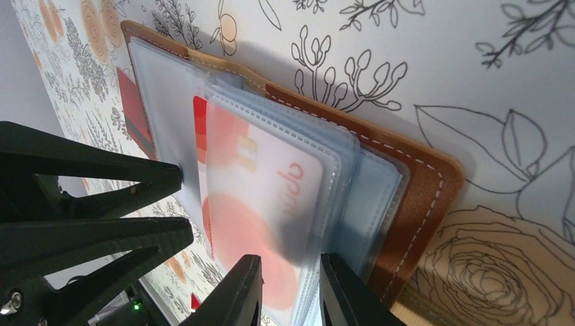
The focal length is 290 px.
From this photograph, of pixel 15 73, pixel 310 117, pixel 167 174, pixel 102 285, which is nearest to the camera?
pixel 310 117

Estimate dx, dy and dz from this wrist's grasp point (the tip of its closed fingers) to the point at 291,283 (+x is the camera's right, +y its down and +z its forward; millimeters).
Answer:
(-1, 9, 11)

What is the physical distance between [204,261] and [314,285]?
0.125 metres

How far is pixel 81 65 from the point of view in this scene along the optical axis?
0.257 m

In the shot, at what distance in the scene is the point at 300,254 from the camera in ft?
0.314

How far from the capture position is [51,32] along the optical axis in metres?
0.297

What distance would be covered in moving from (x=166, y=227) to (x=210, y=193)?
25 mm

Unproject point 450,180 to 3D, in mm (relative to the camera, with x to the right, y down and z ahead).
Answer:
(35, 3, 63)

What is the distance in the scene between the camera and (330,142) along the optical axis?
74 millimetres

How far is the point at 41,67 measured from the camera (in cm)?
41.7

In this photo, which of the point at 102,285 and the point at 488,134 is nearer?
the point at 488,134

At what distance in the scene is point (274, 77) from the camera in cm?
9.3

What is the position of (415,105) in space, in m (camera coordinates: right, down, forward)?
(0.028, -0.013, 0.065)

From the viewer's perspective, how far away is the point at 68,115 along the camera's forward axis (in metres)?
0.399

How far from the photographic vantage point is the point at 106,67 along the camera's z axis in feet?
0.693

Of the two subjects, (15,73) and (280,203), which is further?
(15,73)

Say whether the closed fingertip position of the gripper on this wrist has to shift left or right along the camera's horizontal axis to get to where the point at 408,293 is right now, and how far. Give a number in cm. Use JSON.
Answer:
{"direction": "right", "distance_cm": 3.3}

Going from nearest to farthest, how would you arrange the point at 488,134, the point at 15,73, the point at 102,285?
the point at 488,134, the point at 102,285, the point at 15,73

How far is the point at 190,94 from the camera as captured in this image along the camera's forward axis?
0.372ft

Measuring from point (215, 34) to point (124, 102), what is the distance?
134mm

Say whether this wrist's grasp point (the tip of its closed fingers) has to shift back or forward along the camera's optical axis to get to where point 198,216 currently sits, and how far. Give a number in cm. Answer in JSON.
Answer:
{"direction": "forward", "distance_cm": 6.3}

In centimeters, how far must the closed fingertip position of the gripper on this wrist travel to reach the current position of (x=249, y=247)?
2.8

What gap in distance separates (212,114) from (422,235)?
0.074 meters

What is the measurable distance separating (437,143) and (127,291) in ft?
1.724

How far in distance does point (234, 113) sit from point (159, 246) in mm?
75

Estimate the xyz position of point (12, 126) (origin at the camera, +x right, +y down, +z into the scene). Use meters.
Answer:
(-0.119, -0.017, 0.124)
